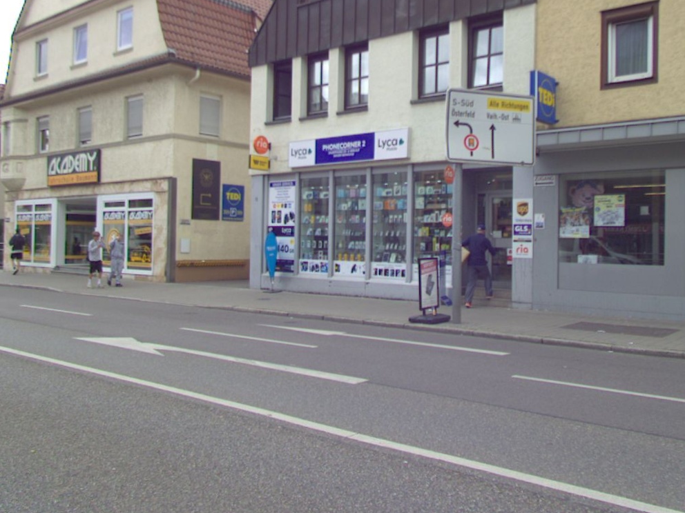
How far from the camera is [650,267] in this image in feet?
41.3

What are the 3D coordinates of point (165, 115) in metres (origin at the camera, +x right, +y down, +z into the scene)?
(-5.86, -4.54, 22.53)

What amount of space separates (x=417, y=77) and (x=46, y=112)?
60.4ft

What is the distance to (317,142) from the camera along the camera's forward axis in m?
17.8

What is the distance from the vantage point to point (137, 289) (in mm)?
20983

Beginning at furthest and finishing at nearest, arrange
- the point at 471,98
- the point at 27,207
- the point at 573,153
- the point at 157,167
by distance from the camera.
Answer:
the point at 27,207 > the point at 157,167 > the point at 573,153 > the point at 471,98

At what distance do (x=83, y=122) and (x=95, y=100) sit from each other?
4.53 feet

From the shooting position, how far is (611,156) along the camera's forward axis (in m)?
12.9

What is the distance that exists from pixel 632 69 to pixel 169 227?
14738 mm

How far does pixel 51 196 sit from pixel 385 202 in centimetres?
1678

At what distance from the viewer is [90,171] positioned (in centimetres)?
2534

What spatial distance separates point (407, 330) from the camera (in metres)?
11.7

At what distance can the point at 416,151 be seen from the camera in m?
15.9

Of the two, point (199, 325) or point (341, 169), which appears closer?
point (199, 325)

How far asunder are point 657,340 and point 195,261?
16.1 metres

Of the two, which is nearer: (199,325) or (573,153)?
(199,325)

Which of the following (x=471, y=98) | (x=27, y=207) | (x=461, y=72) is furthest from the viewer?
(x=27, y=207)

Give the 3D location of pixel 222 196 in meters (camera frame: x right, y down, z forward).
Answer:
(-4.17, -2.06, 23.85)

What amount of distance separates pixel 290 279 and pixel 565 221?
7.84 meters

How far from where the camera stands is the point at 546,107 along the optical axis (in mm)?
13388

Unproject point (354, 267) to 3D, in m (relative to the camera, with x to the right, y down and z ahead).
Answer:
(0.30, 0.27, 17.40)

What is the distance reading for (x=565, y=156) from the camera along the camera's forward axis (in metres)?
13.5

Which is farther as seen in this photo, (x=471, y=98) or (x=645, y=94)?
(x=645, y=94)
